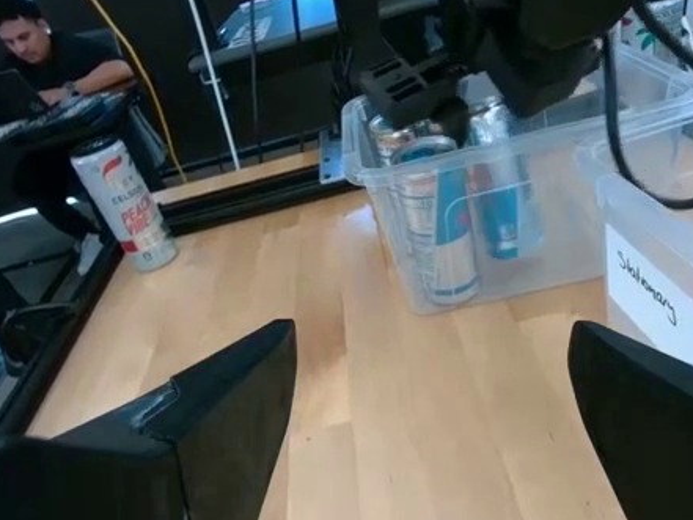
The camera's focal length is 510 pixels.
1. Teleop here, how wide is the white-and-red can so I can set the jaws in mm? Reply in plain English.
I'd say 57 millimeters.
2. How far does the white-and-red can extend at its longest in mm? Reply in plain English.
About 159 millimeters.
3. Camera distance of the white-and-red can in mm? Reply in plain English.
It's about 574 millimeters away.
